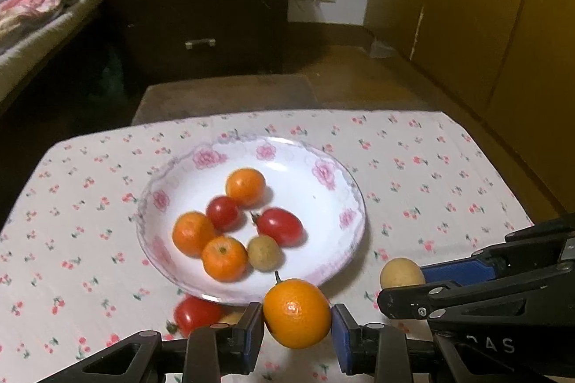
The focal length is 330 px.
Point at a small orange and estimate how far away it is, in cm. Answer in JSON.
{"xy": [297, 314], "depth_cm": 14.1}
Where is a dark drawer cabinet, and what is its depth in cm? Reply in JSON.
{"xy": [199, 9], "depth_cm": 78.8}
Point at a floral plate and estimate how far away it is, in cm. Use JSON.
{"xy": [327, 185], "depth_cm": 29.9}
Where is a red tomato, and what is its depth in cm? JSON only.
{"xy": [195, 315], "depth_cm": 20.2}
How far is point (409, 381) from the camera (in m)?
0.071
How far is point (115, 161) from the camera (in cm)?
33.4
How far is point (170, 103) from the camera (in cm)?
44.3
